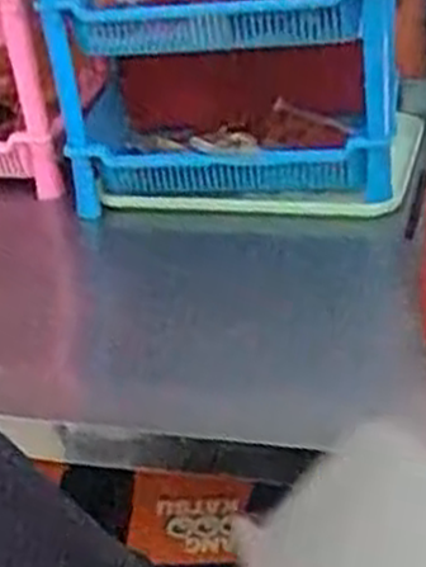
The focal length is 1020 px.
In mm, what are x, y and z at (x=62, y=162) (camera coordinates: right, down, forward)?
(-145, -116, 998)

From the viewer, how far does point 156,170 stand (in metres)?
0.978

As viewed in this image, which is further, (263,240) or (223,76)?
(223,76)

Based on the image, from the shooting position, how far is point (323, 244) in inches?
37.79

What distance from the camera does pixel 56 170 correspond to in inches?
39.89

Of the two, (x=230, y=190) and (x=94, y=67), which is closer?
(x=230, y=190)

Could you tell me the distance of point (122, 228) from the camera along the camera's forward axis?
1014 mm

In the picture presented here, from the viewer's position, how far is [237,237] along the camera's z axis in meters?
0.982

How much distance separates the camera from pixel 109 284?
1.038 meters

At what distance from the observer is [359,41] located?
903mm

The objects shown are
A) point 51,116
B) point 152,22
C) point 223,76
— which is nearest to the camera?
point 152,22

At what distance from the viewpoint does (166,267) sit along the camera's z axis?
3.324 ft

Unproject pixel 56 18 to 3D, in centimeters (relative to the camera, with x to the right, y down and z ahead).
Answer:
(-14.0, -23.8, 93.5)

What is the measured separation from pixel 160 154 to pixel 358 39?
0.694 feet

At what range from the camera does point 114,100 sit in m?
1.089

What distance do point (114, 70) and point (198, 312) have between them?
27.8cm

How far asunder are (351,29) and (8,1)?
315 mm

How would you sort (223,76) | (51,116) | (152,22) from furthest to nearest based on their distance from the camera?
(223,76)
(51,116)
(152,22)

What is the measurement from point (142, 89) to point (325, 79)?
0.788 feet

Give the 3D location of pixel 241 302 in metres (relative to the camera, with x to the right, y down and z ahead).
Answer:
(0.028, 0.019, 0.998)

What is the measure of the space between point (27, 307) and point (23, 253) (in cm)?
6.0

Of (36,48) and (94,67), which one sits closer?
(36,48)

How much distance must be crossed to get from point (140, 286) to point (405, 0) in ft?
1.447
